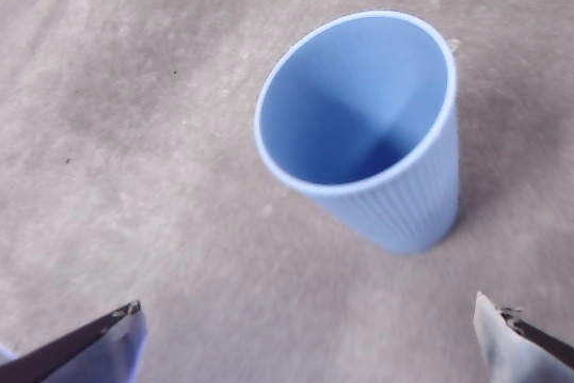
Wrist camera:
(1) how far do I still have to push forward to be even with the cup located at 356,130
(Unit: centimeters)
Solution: Around 13.1 centimeters to go.
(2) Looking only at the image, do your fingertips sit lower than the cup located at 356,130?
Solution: Yes.
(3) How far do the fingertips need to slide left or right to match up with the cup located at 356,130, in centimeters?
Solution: That's 2.2 centimeters to the right.
